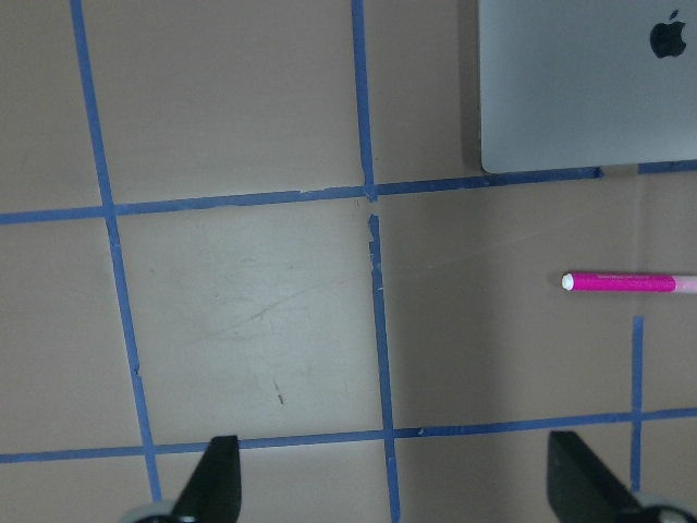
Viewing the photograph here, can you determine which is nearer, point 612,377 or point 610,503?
point 610,503

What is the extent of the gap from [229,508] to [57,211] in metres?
0.43

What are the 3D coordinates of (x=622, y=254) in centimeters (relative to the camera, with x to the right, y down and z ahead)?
(24.8, -0.8, 46.3)

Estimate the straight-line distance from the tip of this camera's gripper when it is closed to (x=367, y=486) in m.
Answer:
0.39

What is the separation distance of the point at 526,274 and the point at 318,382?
223mm

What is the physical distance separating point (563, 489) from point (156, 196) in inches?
16.65

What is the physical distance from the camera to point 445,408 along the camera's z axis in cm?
49.5

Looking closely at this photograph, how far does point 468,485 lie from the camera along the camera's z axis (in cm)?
50.9

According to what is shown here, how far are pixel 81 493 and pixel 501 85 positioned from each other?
22.52 inches

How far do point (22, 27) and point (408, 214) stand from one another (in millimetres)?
377

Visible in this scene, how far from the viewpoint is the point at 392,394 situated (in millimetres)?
494

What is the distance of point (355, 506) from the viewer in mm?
517

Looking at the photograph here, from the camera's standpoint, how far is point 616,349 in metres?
0.48

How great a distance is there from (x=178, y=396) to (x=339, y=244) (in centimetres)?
22.1

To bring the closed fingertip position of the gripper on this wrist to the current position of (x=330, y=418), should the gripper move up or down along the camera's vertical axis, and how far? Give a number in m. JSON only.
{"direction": "down", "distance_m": 0.096}

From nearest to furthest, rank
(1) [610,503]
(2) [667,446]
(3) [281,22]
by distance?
(1) [610,503]
(3) [281,22]
(2) [667,446]

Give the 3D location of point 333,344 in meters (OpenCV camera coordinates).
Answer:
(-0.017, 0.078, 0.486)

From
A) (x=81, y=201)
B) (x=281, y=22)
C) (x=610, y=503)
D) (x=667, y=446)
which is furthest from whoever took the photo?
(x=667, y=446)

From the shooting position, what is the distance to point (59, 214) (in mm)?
468

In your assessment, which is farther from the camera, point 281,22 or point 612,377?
point 612,377

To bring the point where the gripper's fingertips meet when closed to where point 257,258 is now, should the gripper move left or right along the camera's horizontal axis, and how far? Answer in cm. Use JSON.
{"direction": "left", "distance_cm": 10.0}

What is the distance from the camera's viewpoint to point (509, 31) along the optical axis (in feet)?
1.39

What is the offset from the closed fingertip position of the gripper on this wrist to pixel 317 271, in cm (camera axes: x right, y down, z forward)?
(-4.4, -5.0, 31.3)

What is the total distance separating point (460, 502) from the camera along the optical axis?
0.51m

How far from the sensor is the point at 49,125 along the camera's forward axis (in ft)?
1.49

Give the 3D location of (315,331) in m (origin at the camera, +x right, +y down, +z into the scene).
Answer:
(-0.035, 0.065, 0.484)

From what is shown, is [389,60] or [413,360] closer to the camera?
[389,60]
